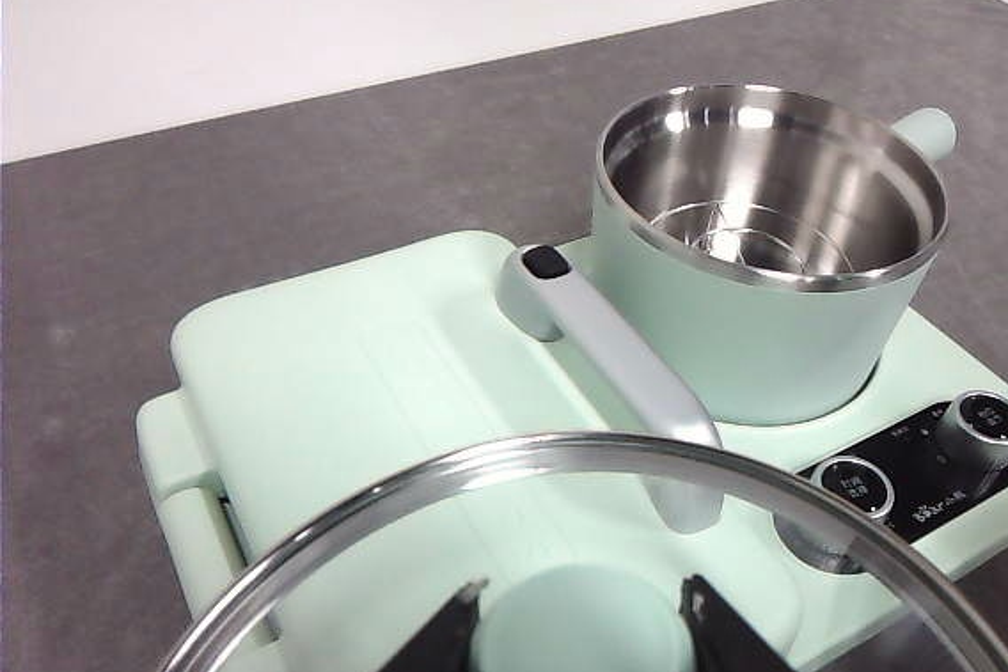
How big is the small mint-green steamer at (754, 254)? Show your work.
Actual size: about 14.1 cm
Edge pixels: (596, 241), (926, 270)
Size in pixels = sqrt((926 - 596)^2 + (270 - 241)^2) = 331 px
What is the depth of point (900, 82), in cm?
73.5
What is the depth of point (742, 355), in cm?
34.2
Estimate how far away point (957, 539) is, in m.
0.343
